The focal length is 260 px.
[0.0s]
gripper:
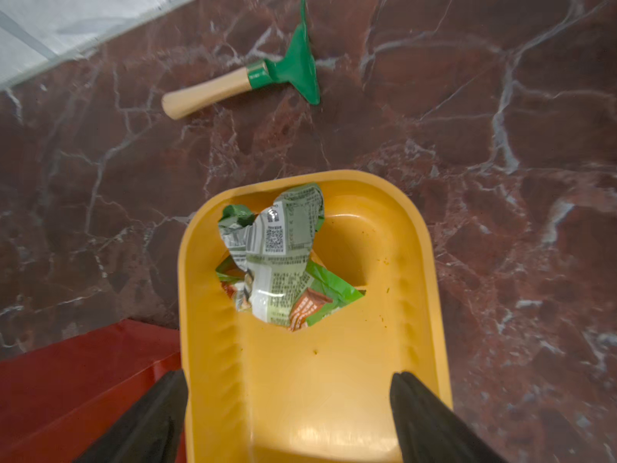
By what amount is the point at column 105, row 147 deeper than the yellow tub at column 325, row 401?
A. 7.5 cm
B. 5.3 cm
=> A
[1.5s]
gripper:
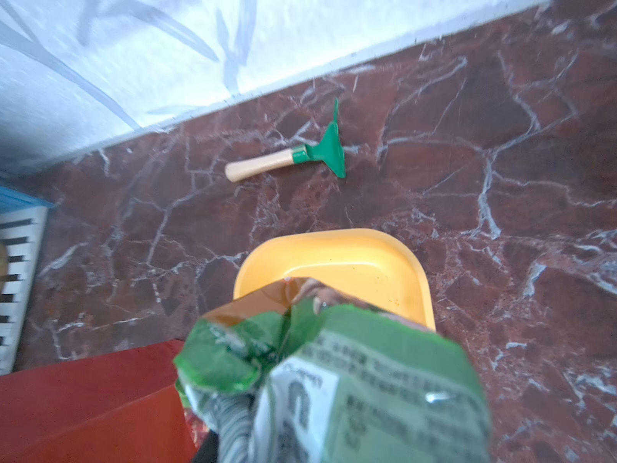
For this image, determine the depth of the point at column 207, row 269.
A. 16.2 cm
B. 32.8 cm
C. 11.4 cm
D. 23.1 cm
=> B
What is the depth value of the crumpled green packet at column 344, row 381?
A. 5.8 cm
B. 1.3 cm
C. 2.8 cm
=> A
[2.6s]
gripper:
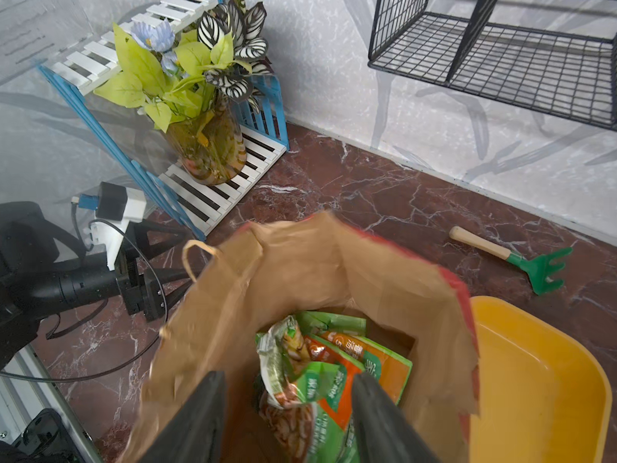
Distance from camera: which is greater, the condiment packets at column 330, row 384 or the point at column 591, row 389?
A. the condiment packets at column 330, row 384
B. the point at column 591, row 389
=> B
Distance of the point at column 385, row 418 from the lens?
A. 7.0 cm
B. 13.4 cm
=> A
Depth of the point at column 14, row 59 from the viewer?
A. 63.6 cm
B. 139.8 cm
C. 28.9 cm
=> C
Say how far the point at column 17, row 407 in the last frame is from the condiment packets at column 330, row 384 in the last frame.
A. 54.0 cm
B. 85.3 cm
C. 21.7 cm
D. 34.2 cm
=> A
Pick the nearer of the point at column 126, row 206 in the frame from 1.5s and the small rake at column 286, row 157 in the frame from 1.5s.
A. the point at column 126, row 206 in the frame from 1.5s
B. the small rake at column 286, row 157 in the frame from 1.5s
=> B
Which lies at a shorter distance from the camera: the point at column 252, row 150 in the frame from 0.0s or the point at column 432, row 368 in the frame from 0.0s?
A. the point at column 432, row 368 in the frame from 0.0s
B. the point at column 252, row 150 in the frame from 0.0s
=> A
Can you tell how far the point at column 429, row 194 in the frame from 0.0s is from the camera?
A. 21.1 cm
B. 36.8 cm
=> A
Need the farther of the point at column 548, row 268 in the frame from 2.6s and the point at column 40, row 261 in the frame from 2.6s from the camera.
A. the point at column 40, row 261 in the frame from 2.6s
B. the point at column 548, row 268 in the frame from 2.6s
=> B
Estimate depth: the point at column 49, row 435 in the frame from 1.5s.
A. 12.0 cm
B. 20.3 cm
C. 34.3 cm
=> A
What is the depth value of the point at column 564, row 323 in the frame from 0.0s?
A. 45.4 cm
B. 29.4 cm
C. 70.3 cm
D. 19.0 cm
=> D
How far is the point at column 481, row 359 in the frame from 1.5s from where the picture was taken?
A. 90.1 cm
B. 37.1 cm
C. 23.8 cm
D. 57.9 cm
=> C
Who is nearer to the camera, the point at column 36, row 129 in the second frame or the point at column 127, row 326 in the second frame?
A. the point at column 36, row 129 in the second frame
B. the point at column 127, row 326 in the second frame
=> B
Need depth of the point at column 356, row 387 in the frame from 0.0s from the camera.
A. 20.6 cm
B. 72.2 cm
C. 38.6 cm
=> A
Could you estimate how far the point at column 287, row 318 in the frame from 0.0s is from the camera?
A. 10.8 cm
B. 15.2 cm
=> B
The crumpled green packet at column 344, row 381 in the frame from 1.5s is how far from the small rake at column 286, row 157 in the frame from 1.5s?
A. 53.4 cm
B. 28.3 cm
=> B
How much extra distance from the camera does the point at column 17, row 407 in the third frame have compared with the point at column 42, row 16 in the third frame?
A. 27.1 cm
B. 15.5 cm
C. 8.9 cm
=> C
